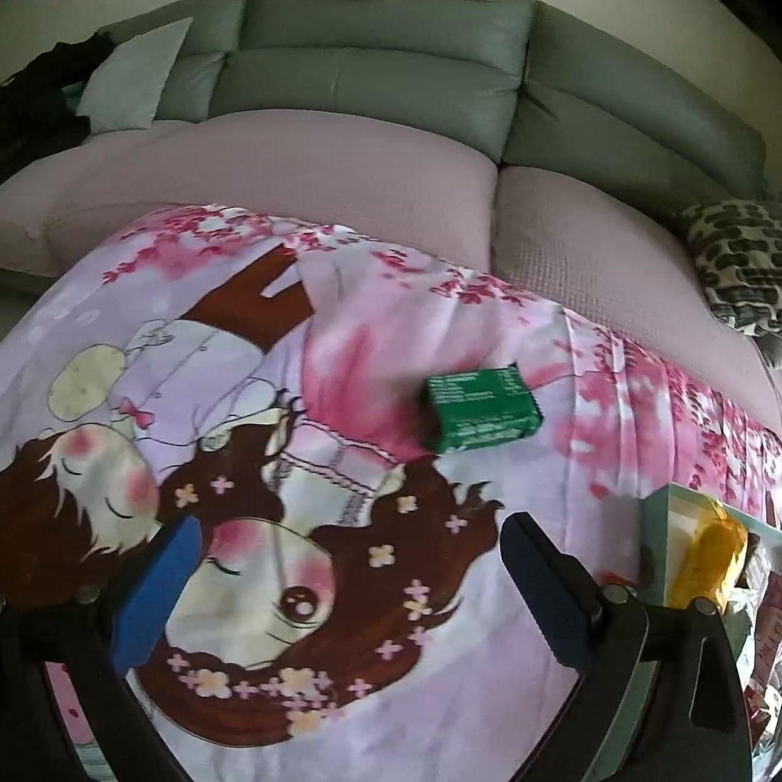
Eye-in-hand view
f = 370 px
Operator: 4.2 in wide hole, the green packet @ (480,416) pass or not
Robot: yes
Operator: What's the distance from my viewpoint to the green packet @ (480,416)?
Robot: Around 20 cm.
